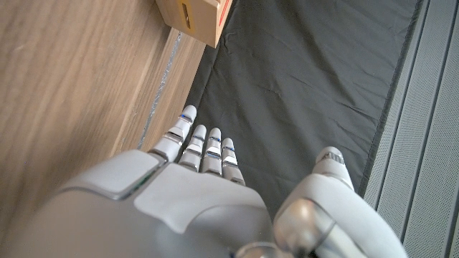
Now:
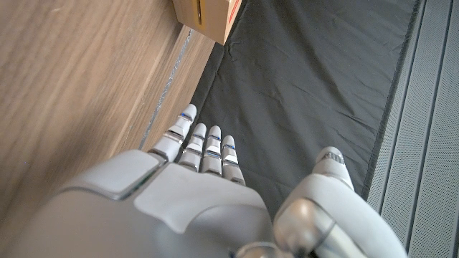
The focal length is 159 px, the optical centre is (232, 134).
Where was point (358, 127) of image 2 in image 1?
[359, 117]
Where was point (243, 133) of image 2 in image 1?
[241, 129]
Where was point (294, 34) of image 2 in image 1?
[293, 21]
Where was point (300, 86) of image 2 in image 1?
[300, 77]
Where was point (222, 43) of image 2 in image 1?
[213, 45]
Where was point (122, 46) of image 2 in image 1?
[104, 65]
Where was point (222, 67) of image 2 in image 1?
[218, 61]
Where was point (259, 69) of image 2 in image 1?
[256, 62]
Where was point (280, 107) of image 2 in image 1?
[278, 101]
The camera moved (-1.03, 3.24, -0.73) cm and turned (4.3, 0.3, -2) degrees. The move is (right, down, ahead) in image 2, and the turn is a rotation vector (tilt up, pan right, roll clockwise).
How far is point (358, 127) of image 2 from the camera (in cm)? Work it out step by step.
Match in image 1: (359, 117)
Lens distortion: small
Without the rotation = (359, 117) rotated by (-4.3, -0.3, 2) degrees = (357, 133)
Parallax in y = 133 - 127 = 6 px, too small to triangulate
Depth ≈ 70.5 cm
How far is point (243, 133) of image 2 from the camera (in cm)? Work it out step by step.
Match in image 1: (241, 129)
Lens distortion: small
Without the rotation = (241, 129) rotated by (-4.3, -0.3, 2) degrees = (240, 141)
Parallax in y = 141 - 133 = 8 px, too small to triangulate
Depth ≈ 62.8 cm
